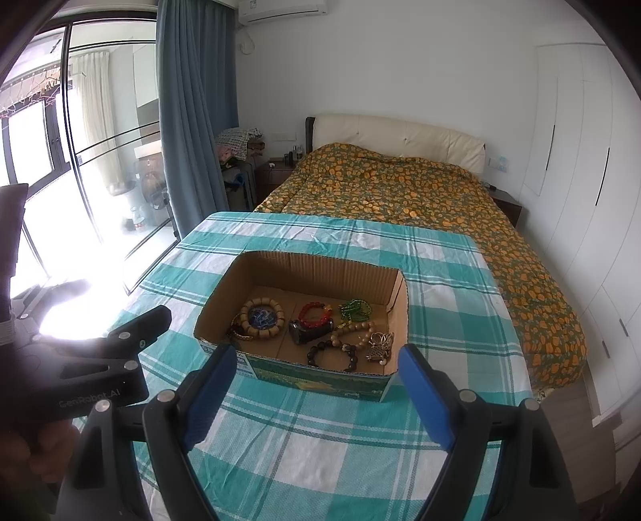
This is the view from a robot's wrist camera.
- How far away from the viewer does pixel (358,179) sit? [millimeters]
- 1801 mm.
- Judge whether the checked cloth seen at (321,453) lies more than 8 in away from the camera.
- yes
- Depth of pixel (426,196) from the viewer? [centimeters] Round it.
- The camera is 162 cm from pixel (426,196).
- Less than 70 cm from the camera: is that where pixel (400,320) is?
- yes
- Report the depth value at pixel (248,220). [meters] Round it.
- Its depth is about 0.74 m.
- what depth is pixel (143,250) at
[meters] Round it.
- Roughly 1.67 m.
